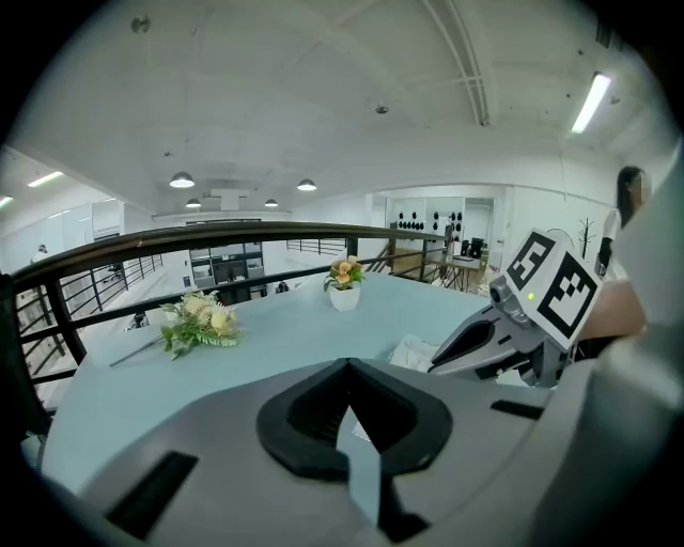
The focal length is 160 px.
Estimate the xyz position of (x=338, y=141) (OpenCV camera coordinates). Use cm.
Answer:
(-18.1, -331.4, 327.3)

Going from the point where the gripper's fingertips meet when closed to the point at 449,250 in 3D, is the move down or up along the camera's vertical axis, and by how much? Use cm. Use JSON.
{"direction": "up", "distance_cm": 34.7}

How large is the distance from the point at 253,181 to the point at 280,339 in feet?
21.022

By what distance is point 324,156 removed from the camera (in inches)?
153.53

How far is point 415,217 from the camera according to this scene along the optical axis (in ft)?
16.637

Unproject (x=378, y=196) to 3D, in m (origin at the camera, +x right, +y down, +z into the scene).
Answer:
(1.126, -2.729, 5.074)

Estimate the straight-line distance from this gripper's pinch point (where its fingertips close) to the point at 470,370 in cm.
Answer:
12.0

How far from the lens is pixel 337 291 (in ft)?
1.378

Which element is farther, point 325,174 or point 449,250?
point 325,174

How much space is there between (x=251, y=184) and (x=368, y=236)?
5.976 metres

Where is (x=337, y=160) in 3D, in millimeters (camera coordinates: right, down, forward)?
(-236, -3239, 3938)

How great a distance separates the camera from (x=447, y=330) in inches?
13.39

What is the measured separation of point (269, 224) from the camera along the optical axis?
1.897 ft

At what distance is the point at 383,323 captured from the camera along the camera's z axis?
385mm

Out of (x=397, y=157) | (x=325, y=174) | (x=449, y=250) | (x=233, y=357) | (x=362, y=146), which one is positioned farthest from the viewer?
(x=325, y=174)

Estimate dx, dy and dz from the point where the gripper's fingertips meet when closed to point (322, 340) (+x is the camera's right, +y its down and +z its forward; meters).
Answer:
(-0.056, 0.078, 0.205)

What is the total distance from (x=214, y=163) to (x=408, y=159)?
5061mm

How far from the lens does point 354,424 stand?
0.468 ft

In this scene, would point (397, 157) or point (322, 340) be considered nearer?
point (322, 340)

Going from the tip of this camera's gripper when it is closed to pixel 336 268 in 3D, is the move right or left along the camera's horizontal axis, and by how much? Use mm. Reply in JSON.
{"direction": "left", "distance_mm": 34}

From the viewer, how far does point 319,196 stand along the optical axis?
487.1cm

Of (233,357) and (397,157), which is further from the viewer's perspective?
(397,157)

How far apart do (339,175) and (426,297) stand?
464.3cm

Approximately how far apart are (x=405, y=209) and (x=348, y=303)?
5.752 meters

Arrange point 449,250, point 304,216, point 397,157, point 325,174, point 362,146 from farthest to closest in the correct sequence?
1. point 304,216
2. point 325,174
3. point 362,146
4. point 397,157
5. point 449,250

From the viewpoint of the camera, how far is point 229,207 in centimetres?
456.1

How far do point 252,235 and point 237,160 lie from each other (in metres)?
4.987
